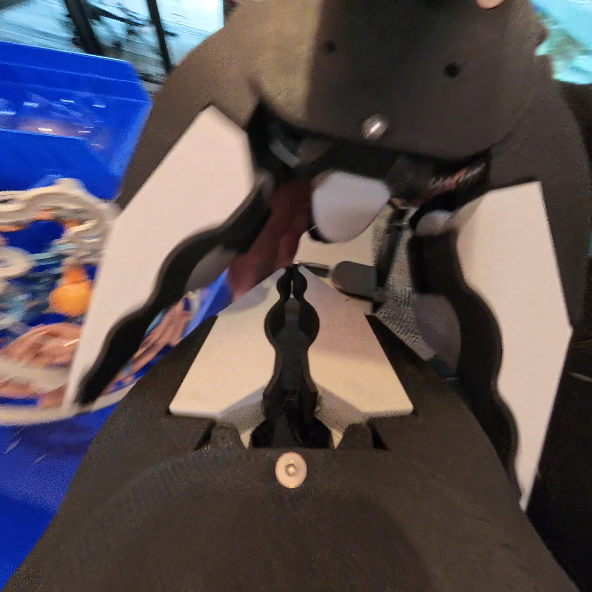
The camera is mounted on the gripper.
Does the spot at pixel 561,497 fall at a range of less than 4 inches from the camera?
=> no
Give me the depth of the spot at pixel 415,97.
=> 2.5 inches or so.
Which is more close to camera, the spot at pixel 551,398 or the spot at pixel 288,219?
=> The spot at pixel 551,398 is closer.
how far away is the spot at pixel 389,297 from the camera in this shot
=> It's roughly 62.5 inches from the lens.
